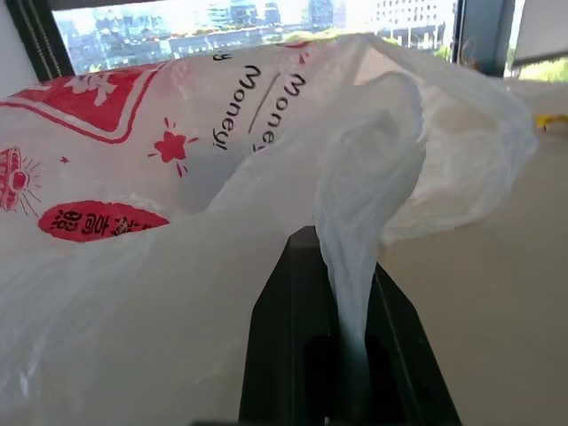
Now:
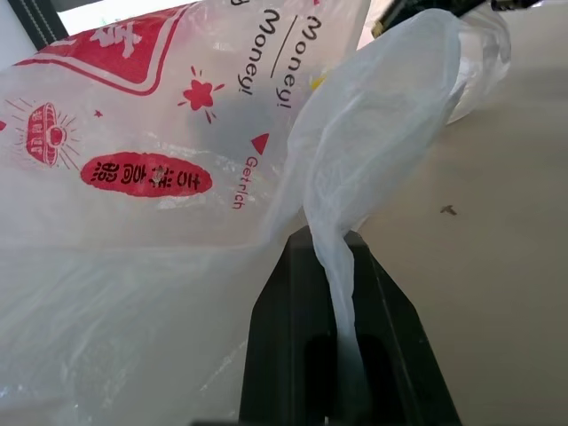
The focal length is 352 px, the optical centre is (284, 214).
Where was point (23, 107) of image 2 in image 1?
out of view
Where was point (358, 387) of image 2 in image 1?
on the gripper
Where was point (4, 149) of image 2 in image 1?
out of view
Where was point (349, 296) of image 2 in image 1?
on the gripper
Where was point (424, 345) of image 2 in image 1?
on the gripper
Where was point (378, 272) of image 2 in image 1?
on the gripper
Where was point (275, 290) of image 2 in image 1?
on the gripper
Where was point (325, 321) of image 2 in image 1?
on the gripper
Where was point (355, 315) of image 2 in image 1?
on the gripper
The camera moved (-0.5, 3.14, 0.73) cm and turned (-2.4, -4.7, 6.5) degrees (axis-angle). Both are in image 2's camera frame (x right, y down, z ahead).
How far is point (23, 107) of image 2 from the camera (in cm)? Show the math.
Match in image 1: out of view, so can't triangulate
Depth by eye ≈ 16.0 cm
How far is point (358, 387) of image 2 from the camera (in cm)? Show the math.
Match in image 1: it moves with the camera, so can't triangulate
Depth by eye ≈ 5.8 cm
